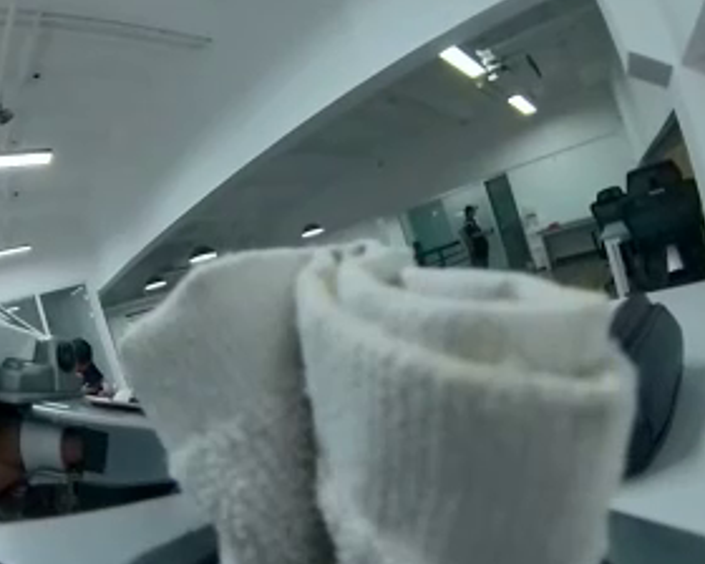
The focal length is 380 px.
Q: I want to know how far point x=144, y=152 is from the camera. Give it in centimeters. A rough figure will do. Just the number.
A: 415
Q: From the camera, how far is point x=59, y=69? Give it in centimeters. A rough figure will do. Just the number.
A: 274
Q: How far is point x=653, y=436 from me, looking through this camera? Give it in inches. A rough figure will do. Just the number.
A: 12
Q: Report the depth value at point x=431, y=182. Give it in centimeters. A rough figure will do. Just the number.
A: 584
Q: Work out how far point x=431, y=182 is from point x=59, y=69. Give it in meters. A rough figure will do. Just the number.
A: 5.03
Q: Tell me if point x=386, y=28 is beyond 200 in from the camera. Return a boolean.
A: False
